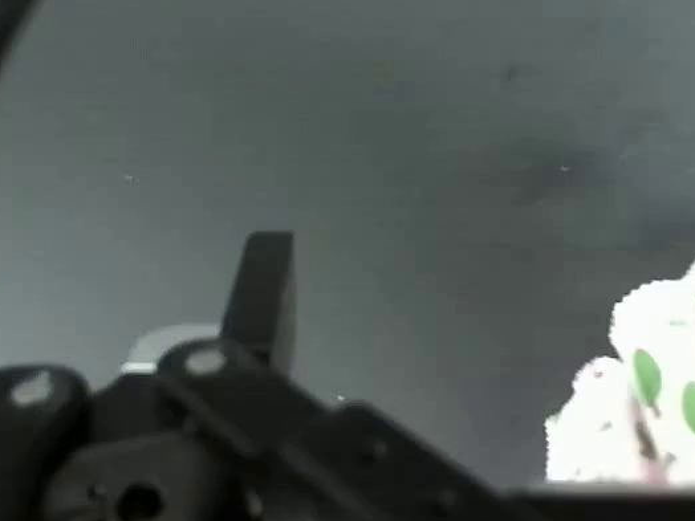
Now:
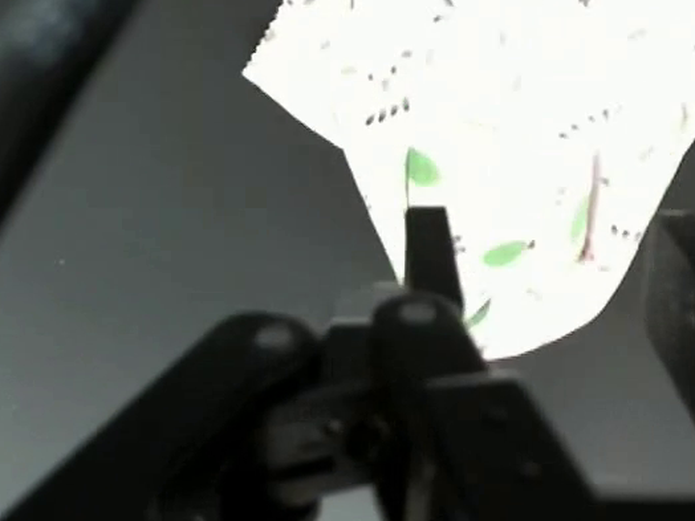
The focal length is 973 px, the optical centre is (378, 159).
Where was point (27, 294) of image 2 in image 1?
[97, 204]
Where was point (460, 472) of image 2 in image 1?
on the gripper
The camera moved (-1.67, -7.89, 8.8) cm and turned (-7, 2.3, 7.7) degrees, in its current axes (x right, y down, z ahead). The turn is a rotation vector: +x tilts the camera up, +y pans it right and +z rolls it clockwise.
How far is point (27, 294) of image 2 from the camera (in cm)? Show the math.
Same point in image 1: (97, 204)
Lens distortion: small
With the camera's turn undone = (97, 204) rotated by (7, -2.3, -7.7) degrees = (55, 126)
Disparity in y = 126 - 294 = -168 px
Pixels from centre = 126 - 159 = -33 px
Depth = (focal length * move down - pixels from centre * move ahead) / disparity = (973 * (-7.89) - (-33) * 8.8) / (-168) = (-7676.97 - (-290.4)) / (-168) = -7386.57 / (-168) = 44.0 cm
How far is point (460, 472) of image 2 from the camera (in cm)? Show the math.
Same point in image 1: it moves with the camera, so can't triangulate
Depth by eye: about 8.9 cm
